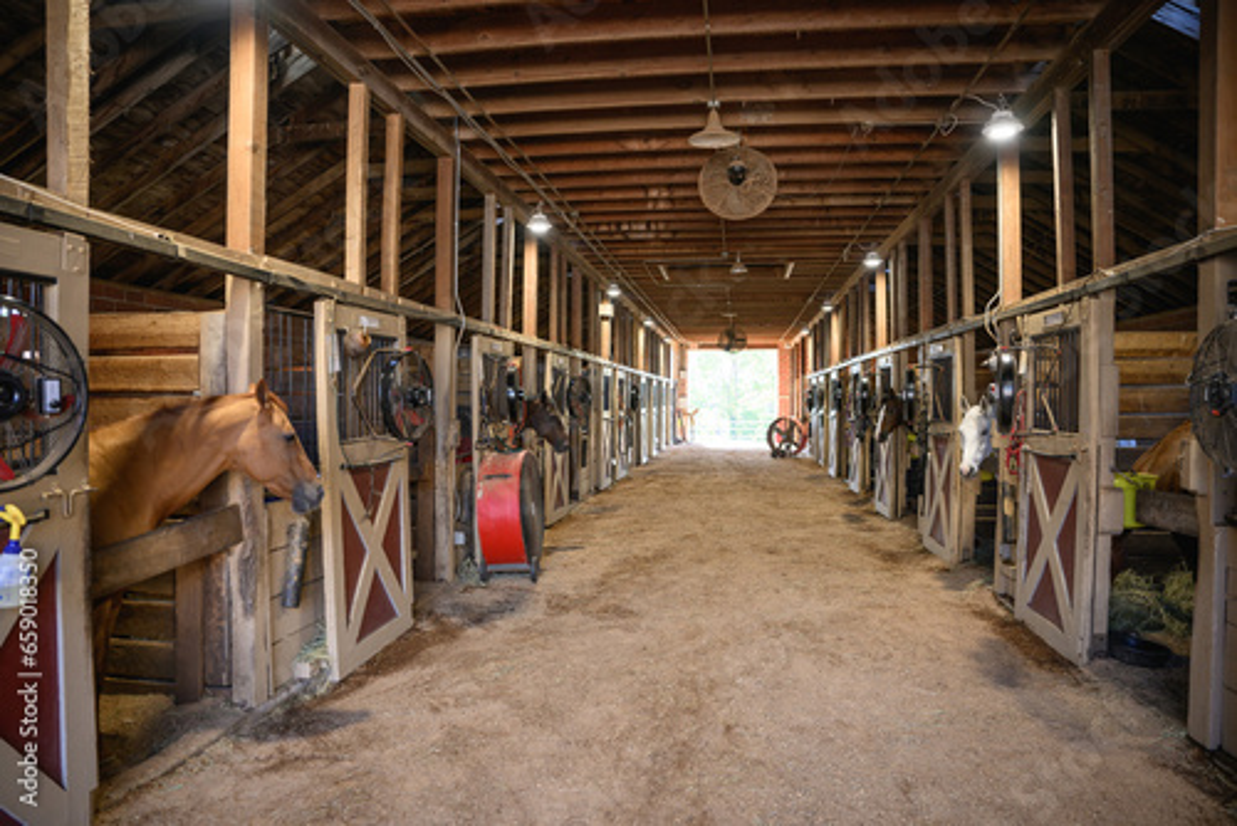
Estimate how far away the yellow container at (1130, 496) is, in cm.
402.0
